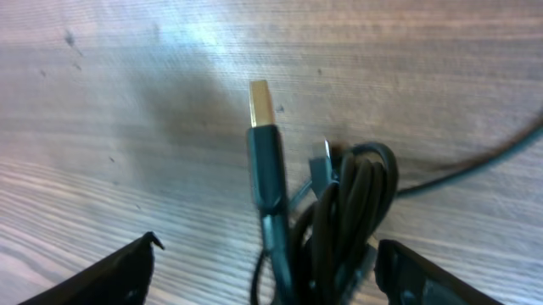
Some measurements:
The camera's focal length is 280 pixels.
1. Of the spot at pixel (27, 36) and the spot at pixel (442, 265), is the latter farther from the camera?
no
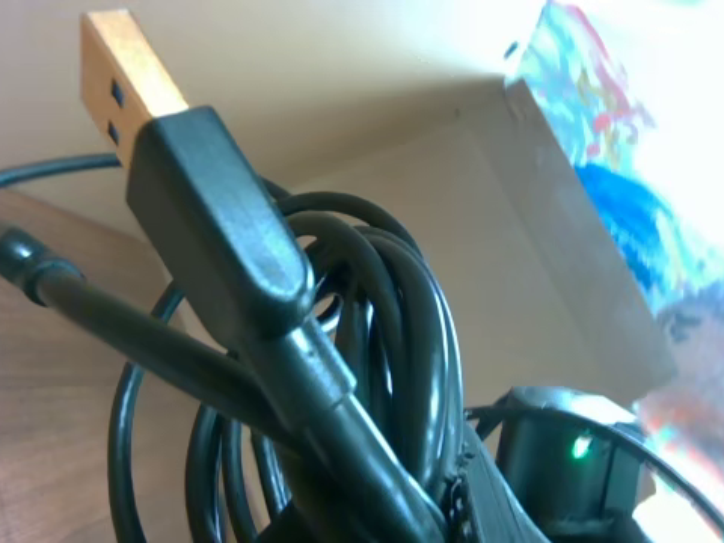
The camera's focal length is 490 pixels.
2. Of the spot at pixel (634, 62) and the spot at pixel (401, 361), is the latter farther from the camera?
no
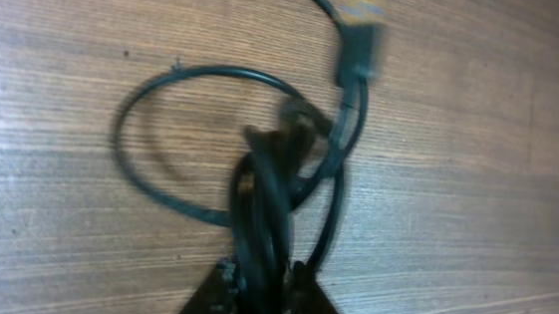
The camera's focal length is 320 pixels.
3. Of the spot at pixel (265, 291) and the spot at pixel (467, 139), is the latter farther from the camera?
yes
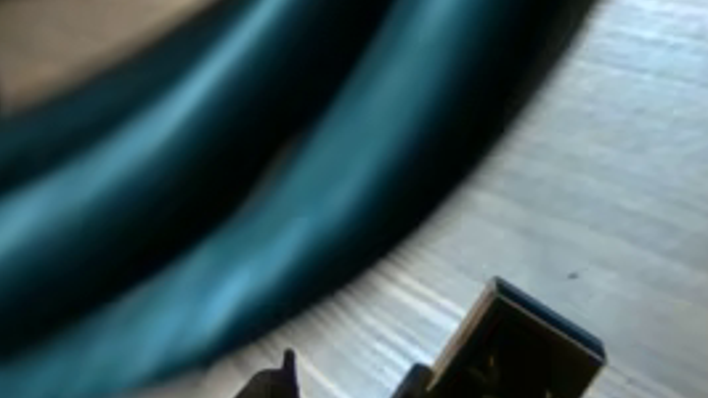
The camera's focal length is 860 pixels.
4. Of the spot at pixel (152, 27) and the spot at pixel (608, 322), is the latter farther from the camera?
no
